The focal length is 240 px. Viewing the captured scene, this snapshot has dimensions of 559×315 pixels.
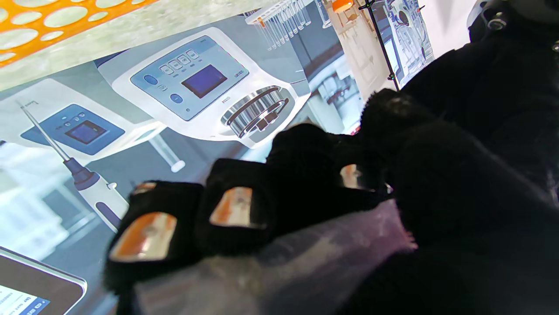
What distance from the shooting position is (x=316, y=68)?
1.115 meters

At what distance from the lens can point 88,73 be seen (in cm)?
48.4

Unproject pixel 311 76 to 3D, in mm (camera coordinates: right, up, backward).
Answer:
(150, 368, -1079)

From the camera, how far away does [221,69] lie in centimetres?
72.7

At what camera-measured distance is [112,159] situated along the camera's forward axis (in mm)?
497

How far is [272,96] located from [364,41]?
0.968 m

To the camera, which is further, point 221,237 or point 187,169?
point 187,169

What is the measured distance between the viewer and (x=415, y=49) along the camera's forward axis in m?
1.974

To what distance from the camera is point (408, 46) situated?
1834 millimetres

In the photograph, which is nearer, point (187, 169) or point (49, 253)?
point (49, 253)

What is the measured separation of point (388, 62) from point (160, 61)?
4.723 ft

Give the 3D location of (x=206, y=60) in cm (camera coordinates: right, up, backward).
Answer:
(-20.7, 28.4, -69.3)

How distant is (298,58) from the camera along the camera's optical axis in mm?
1030

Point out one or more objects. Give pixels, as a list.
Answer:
- clear tube [284,271]

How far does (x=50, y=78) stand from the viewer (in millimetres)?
441

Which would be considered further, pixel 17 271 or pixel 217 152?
pixel 217 152

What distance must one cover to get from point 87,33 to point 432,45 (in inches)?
127.20

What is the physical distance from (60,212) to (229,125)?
430mm
